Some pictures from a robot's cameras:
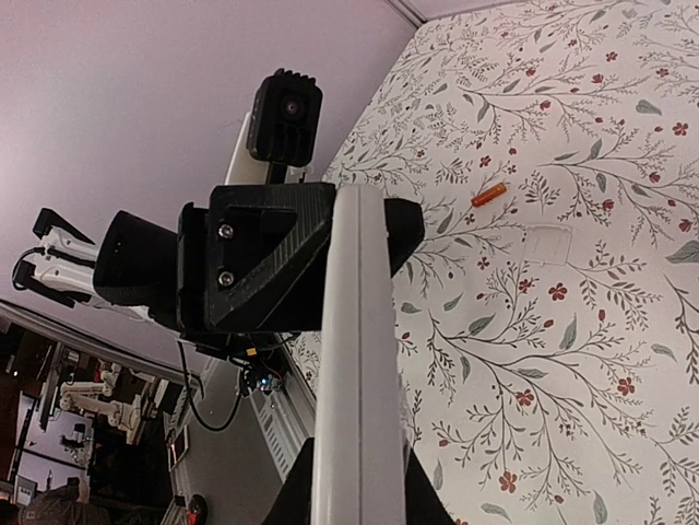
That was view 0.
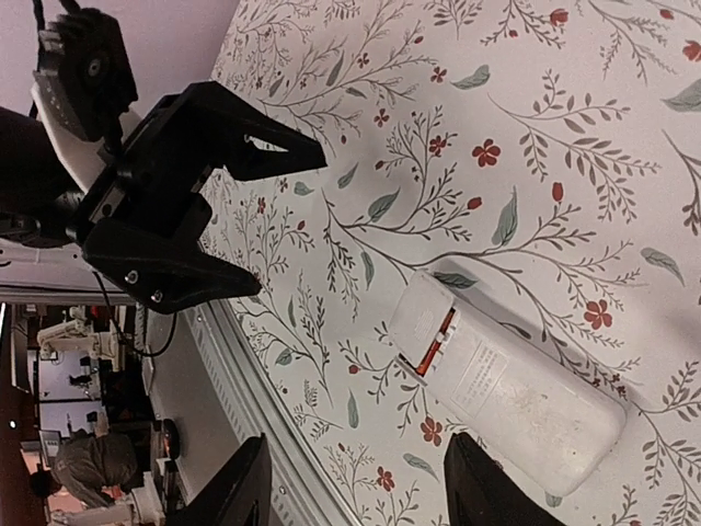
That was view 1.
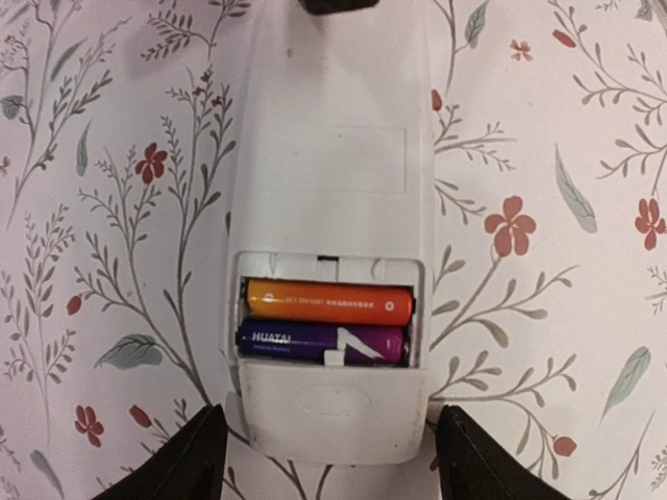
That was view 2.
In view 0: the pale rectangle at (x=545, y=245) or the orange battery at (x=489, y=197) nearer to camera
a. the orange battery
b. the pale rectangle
b.

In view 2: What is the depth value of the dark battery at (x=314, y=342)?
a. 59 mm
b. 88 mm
b.

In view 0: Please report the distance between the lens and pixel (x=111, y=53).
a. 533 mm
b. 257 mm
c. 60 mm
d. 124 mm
a.

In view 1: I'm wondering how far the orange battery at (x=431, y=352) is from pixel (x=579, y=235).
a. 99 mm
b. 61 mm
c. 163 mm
a.

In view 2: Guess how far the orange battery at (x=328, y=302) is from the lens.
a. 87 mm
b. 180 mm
a.

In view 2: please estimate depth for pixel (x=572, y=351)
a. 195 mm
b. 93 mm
b.

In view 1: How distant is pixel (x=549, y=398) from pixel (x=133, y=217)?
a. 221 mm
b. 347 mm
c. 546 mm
a.

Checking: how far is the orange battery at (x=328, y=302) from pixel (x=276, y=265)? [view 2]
16 mm.

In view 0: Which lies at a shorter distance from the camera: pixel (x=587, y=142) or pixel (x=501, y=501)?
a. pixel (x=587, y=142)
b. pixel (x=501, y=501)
b.

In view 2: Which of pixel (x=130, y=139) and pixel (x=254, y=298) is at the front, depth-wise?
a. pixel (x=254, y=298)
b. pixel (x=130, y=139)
a.

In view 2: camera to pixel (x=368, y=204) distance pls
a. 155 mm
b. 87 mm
b.

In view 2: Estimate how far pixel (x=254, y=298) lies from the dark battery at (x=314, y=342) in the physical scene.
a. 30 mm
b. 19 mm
b.

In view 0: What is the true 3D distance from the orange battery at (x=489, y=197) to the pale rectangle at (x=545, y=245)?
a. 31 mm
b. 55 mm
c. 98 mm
c.

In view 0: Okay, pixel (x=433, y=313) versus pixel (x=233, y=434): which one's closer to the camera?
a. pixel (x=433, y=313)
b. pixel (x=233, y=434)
a.

